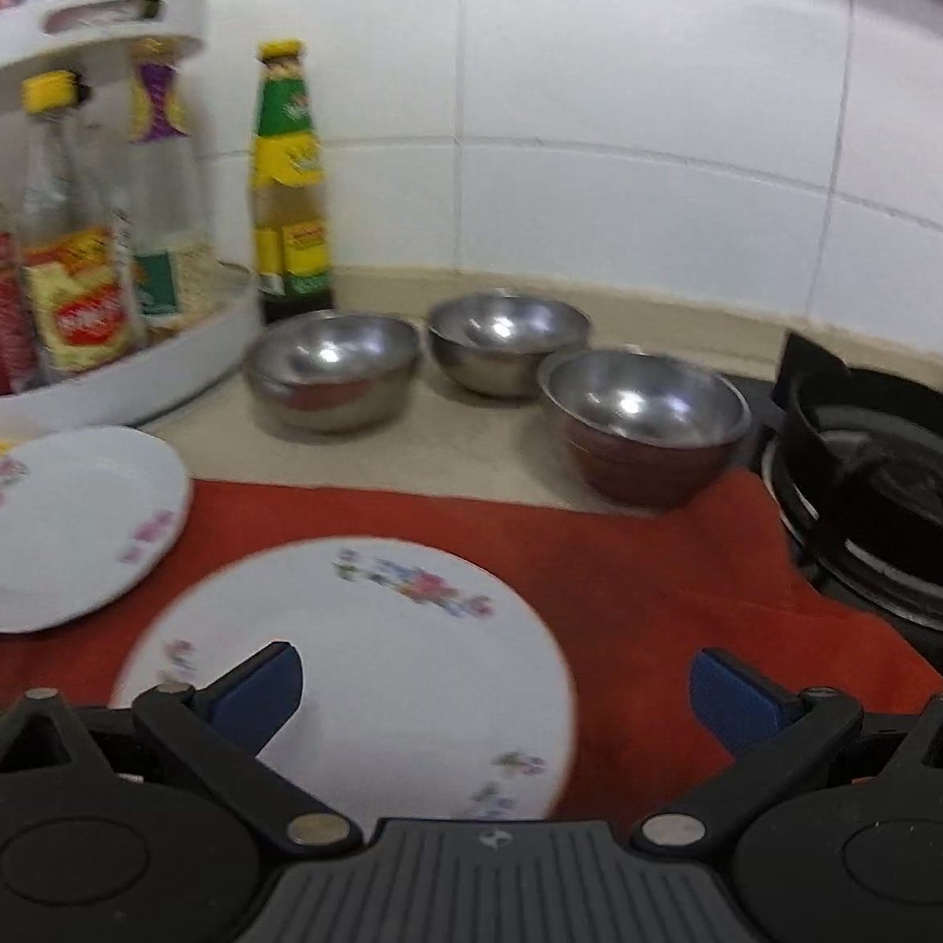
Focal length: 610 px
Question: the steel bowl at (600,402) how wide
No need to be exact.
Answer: I'd say 4 inches.

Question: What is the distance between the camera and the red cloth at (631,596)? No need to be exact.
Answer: 10 inches, roughly.

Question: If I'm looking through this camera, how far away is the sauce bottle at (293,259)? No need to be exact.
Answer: 17 inches from the camera.

